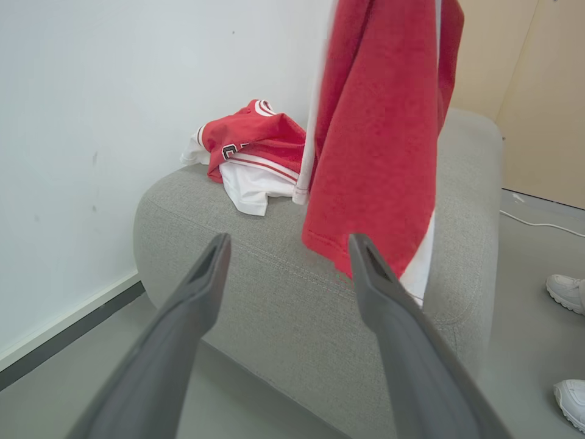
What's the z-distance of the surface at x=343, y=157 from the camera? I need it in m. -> Estimated at 0.246 meters.
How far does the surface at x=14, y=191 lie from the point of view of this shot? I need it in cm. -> 44.0 centimeters, roughly.
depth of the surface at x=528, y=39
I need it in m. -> Around 1.188 meters.
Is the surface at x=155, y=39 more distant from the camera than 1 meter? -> no
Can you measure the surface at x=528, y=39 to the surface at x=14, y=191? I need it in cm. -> Estimated: 174.3 centimeters.
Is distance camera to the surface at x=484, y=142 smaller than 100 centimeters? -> yes
